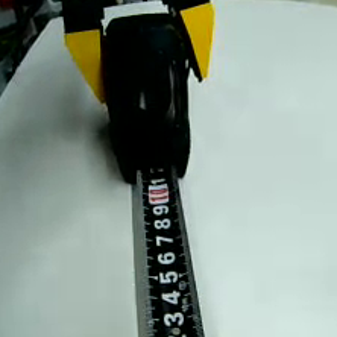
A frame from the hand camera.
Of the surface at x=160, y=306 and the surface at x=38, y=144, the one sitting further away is the surface at x=38, y=144.
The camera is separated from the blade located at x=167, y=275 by 139 mm.
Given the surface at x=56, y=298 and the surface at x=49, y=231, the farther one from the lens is the surface at x=49, y=231.
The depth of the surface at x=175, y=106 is 178 mm.
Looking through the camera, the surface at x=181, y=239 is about 155 mm away.
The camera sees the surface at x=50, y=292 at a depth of 139 mm.
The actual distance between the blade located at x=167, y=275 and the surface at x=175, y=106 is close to 91 mm.
